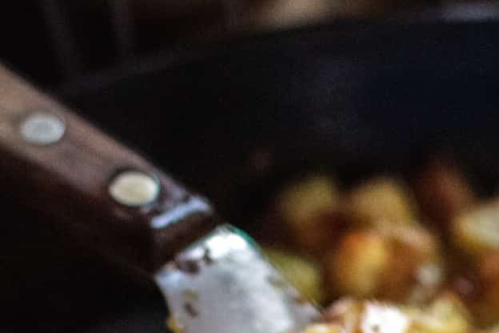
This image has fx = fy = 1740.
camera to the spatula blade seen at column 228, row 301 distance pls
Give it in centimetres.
33.1 cm
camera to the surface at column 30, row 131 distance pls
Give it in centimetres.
32.3 cm
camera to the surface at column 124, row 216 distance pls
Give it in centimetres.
32.3 cm
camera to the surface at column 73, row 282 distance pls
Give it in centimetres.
36.4 cm
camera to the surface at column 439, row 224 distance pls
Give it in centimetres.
39.0 cm
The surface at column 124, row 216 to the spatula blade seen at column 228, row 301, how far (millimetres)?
26 mm
